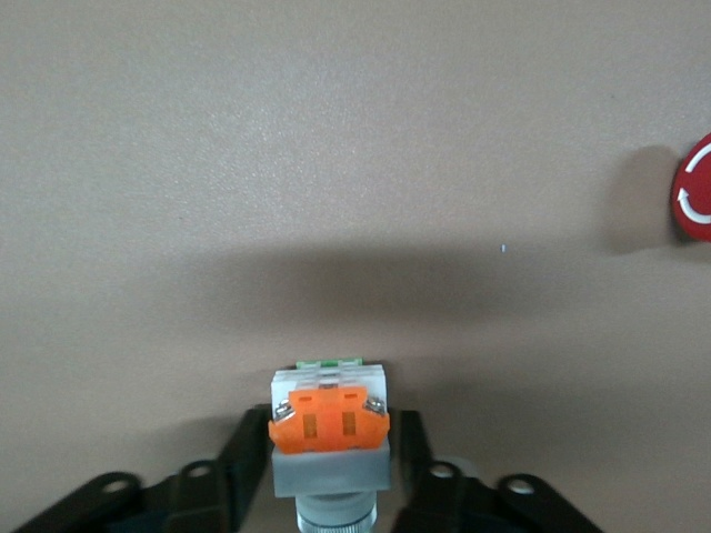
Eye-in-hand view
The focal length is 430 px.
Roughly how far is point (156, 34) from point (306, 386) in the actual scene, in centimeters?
12.5 centimeters
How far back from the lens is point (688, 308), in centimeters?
15.7 centimeters
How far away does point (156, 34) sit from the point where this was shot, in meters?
0.139 meters
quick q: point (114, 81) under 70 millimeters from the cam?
no
